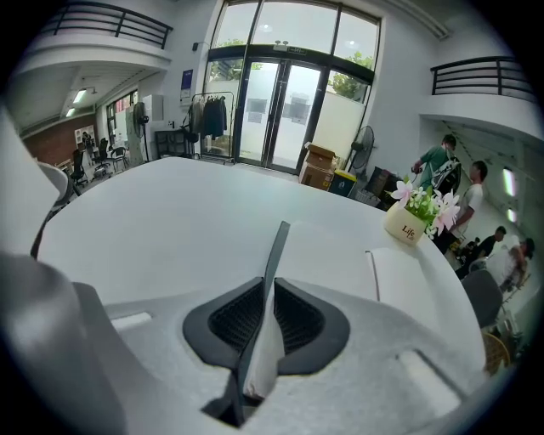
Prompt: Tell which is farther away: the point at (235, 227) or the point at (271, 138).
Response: The point at (271, 138).

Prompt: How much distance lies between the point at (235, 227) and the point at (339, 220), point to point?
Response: Around 0.8 ft.

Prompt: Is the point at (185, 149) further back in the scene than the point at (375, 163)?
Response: Yes.

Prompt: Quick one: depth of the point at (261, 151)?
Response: Around 9.0 ft.

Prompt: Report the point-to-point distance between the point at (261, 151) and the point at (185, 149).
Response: Around 5.9 ft.

